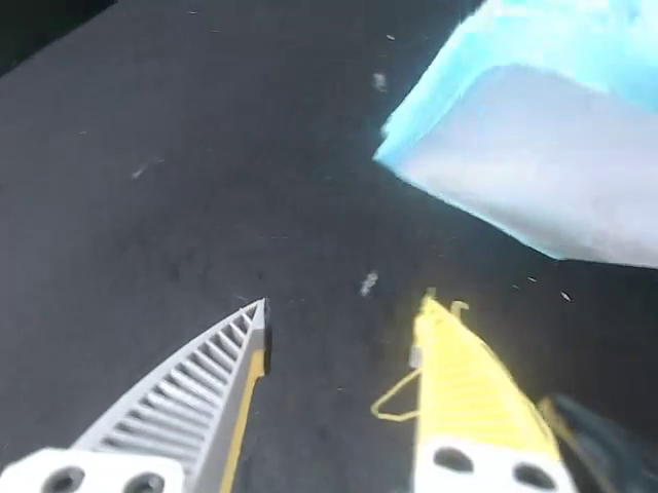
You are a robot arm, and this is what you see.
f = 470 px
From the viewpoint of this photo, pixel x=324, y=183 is 13.7 in away.
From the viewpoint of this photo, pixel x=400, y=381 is 11.3 in away.
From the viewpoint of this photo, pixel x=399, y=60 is 13.9 in away.
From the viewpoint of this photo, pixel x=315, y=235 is 13.3 in away.
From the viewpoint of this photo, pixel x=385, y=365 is 11.5 in away.
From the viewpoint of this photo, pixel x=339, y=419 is 11.6 in away.
